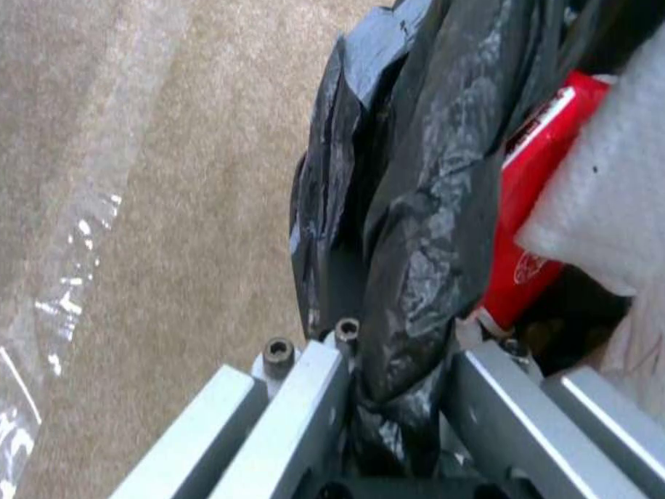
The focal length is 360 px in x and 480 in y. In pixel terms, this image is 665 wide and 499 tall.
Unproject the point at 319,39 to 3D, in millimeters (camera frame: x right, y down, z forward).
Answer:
(-19, -230, 515)

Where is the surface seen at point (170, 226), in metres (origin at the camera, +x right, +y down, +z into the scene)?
(-0.178, -0.019, 0.389)

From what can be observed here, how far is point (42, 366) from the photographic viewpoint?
326mm

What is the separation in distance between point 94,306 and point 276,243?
0.188 metres

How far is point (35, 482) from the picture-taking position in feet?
1.002

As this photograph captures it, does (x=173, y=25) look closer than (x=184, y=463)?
No

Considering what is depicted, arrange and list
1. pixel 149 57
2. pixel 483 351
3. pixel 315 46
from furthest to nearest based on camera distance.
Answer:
pixel 315 46
pixel 149 57
pixel 483 351

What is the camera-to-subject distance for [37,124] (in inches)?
14.77

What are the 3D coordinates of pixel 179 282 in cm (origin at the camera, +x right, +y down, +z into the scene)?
(-16.2, 2.6, 37.8)

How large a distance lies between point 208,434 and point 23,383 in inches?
14.24

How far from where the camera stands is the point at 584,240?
11.6cm

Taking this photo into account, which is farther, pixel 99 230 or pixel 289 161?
pixel 289 161

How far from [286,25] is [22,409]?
445 mm

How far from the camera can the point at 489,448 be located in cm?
8.0

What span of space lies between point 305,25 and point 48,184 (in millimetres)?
352

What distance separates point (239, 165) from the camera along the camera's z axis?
0.430 metres

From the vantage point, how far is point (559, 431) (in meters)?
0.068

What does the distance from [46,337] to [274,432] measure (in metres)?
0.370

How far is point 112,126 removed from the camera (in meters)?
0.398

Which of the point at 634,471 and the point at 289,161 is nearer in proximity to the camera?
the point at 634,471

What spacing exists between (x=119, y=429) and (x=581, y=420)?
1.222ft

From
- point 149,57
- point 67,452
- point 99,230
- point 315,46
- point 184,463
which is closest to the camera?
point 184,463

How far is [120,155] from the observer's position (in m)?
0.392
